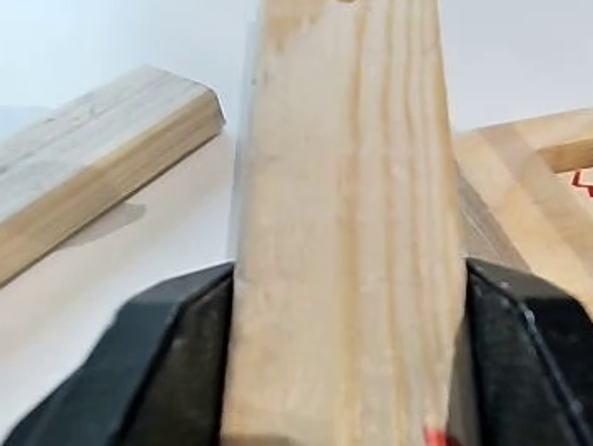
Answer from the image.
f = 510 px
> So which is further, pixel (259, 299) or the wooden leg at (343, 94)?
The wooden leg at (343, 94), it's more distant.
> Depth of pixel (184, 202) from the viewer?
I'd say 188 millimeters.
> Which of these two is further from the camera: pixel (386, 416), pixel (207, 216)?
Pixel (207, 216) is further away.
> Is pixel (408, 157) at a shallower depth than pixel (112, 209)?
Yep.
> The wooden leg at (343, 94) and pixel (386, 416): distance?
Estimated: 66 millimeters.
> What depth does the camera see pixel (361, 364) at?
Roughly 78 millimeters.
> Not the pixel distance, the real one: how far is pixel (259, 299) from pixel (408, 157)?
It comes to 41 millimeters.
